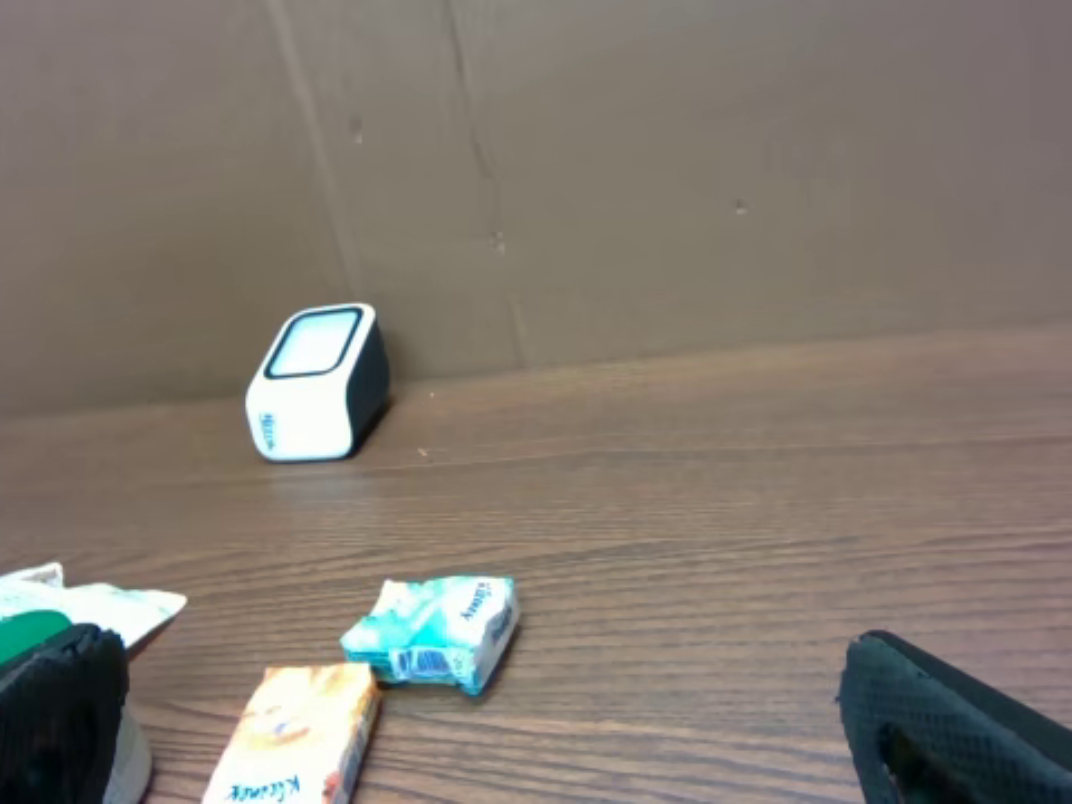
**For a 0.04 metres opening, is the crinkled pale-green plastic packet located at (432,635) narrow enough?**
Nope.

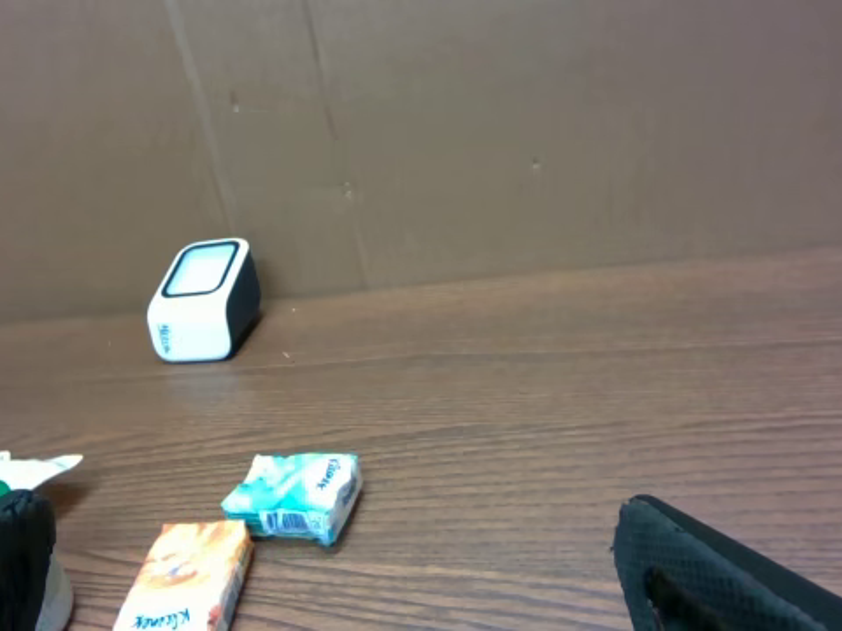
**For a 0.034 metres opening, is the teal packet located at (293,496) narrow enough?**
Nope.

